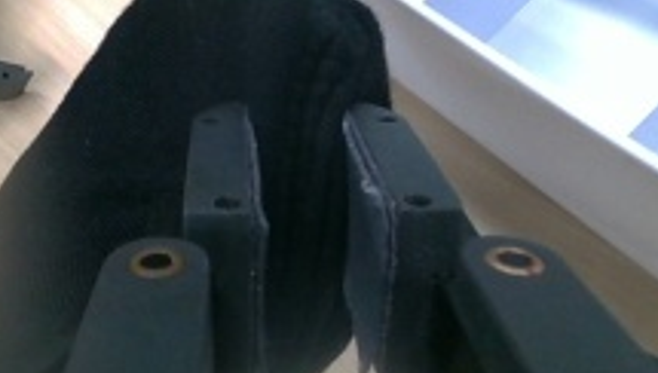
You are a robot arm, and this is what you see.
Of point (310,22) and point (457,148), which has the smaller depth?
Point (310,22).

What is the depth value of the black cloth at (200,59)?
Approx. 0.10 m.

Which one is closer up, point (286,22) or point (485,68)?
Point (286,22).

Could you check which is nearer to the camera, point (133,279) or point (7,1)?
Point (133,279).

Please verify whether the lens is less than 0.2 m from point (298,142).
Yes.

What is the direct line distance between point (298,142) and the black cloth at (200,59)?
Approx. 0.02 m.

